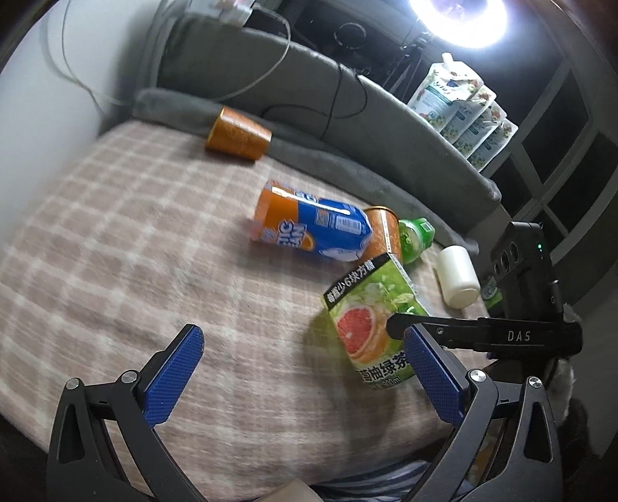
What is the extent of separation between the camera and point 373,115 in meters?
0.35

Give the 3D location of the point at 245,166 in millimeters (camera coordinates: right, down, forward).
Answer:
(-85, -130, 317)

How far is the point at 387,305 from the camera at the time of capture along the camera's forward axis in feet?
0.53

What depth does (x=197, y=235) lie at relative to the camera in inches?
8.25

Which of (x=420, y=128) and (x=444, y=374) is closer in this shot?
(x=444, y=374)

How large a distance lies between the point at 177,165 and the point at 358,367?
298mm

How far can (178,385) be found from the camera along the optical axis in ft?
0.25

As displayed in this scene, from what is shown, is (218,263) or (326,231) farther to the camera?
(326,231)

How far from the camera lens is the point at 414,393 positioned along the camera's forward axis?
209 millimetres

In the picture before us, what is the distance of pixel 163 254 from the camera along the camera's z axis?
0.18 m

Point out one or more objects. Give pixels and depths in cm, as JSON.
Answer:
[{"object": "smaller cup", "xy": [238, 134], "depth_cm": 28.0}, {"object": "green tea bottle", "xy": [371, 321], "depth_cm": 16.3}, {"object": "white bottle", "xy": [458, 276], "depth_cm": 32.9}, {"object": "larger cup", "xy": [384, 234], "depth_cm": 26.6}]

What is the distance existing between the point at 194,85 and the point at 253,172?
8.37 inches

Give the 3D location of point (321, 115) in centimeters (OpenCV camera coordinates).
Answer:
(2.9, -24.0, 35.3)

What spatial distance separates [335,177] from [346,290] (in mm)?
272

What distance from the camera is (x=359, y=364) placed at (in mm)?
164

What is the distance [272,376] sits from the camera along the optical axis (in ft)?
0.54

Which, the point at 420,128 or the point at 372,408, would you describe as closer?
the point at 372,408

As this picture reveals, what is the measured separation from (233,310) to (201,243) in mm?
71
